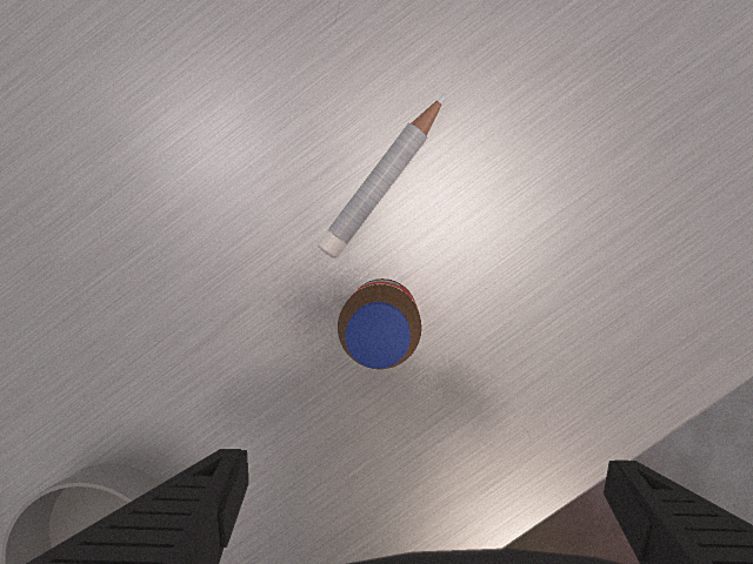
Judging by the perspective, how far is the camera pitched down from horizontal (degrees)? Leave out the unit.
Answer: 86
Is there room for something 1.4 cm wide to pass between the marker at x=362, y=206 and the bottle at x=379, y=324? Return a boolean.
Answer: true
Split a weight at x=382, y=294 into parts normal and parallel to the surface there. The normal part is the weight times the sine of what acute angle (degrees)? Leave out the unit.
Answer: 24
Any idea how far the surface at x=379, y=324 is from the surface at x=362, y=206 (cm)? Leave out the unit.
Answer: 10.1
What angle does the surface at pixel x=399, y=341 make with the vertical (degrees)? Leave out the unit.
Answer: 90
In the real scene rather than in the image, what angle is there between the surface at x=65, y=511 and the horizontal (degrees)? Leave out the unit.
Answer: 0
